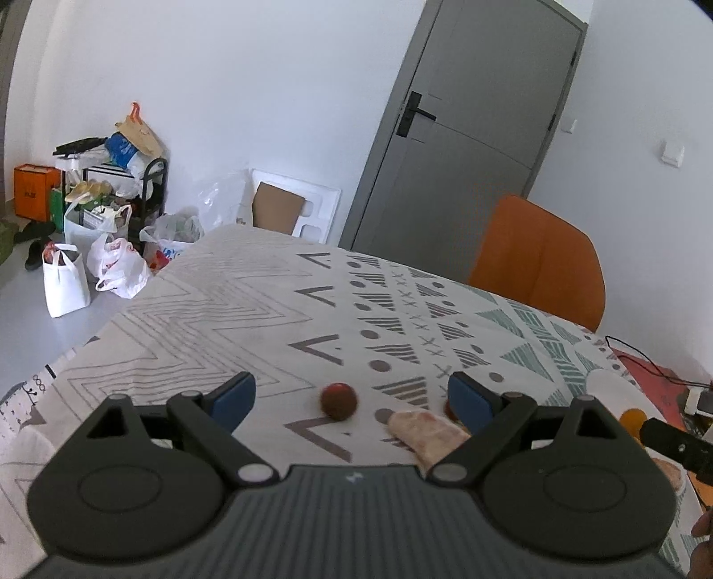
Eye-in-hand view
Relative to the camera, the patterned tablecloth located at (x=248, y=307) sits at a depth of 29 cm.
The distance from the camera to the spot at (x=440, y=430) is 22 cm.
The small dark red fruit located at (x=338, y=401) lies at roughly 21 cm from the camera.
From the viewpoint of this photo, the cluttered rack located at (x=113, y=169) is 125 cm away.
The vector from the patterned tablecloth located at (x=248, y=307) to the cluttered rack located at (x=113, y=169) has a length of 161 cm.
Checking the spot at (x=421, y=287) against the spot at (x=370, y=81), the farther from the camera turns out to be the spot at (x=370, y=81).
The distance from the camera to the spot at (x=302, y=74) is 127 cm.
